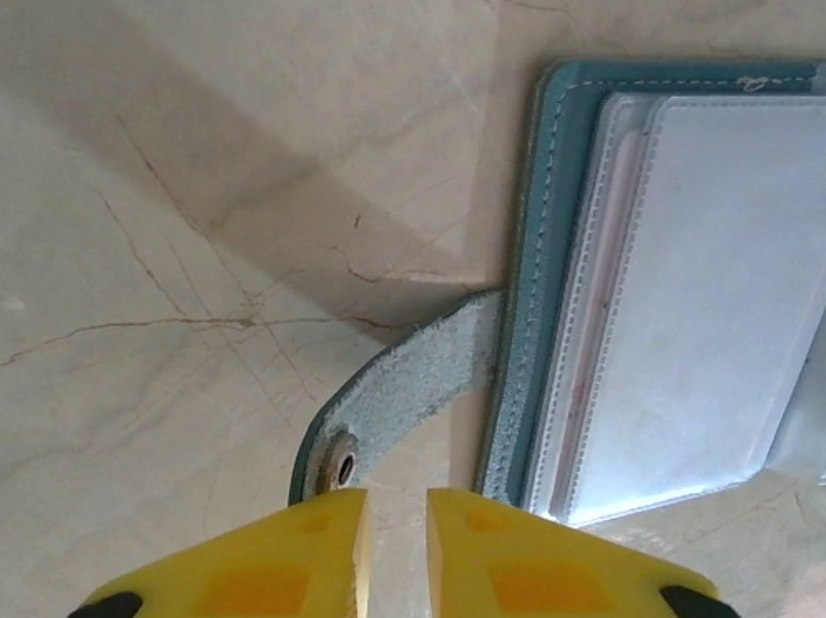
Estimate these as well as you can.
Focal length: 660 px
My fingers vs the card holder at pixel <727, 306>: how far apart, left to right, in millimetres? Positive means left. -66
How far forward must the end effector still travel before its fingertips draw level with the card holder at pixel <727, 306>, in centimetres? 4.5
